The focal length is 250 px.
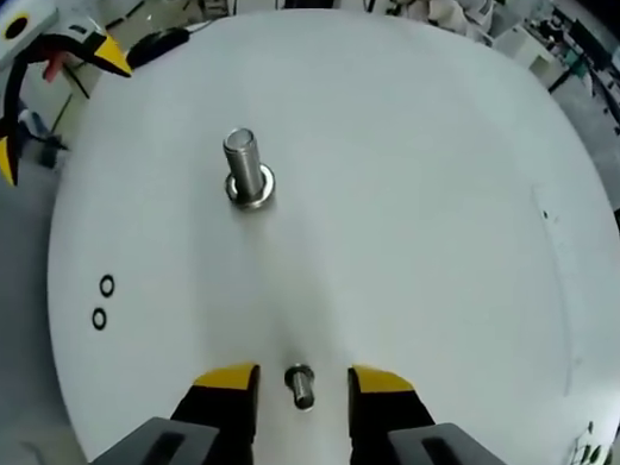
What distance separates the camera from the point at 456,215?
0.206 metres

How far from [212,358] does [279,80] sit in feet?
0.920

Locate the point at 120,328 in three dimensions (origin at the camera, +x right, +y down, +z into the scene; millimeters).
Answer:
(-148, 72, 146)

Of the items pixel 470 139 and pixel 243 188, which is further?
pixel 470 139

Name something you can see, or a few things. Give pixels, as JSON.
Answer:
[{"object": "small bolt", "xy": [300, 388]}]

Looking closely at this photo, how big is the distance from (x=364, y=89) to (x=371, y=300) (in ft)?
0.753

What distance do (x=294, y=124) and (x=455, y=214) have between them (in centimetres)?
17.0

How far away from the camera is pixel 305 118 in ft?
0.747

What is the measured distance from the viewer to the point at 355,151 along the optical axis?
218mm

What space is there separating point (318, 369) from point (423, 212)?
15.1 centimetres

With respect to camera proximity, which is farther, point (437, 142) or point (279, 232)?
point (437, 142)

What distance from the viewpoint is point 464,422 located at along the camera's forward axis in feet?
0.459

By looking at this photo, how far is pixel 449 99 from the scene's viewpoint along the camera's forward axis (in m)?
0.274

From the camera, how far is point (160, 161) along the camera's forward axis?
0.657 ft

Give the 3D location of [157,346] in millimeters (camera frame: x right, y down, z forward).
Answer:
(-111, 81, 146)

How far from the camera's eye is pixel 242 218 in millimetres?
186

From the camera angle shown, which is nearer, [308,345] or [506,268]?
[308,345]

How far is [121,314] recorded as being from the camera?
0.150 metres
